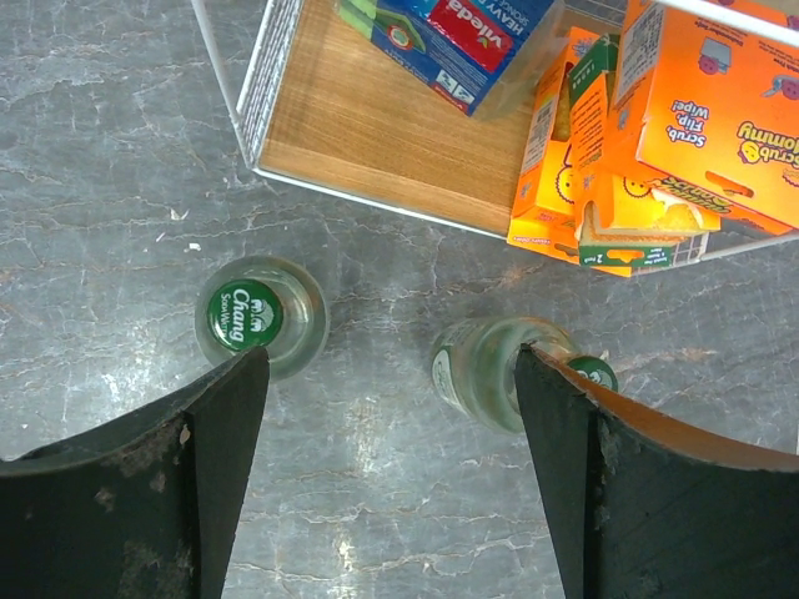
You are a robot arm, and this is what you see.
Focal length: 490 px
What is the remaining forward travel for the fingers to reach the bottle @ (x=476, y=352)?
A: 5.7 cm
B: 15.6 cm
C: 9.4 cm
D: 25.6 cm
A
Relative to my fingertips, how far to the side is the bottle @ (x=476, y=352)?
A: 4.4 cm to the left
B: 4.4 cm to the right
B
